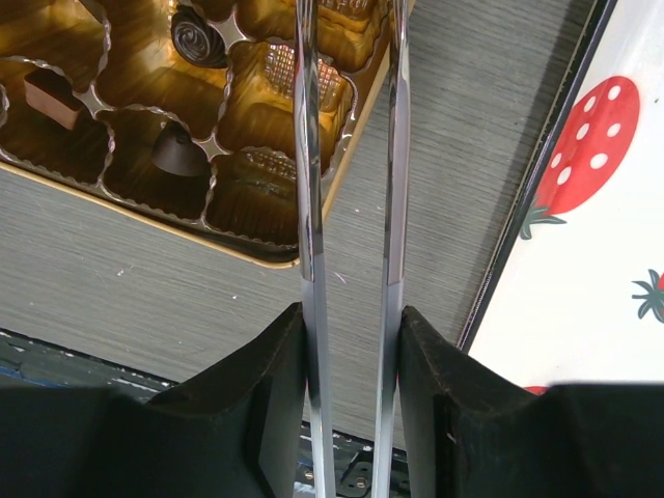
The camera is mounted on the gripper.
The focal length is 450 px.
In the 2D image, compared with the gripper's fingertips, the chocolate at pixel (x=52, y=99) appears higher.
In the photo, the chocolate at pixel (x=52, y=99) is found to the left of the gripper.
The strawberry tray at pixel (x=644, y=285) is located 7 inches from the end effector's fingertips.
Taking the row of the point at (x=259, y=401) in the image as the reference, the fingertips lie above it.
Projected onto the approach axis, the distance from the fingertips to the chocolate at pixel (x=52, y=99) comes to 3 inches.
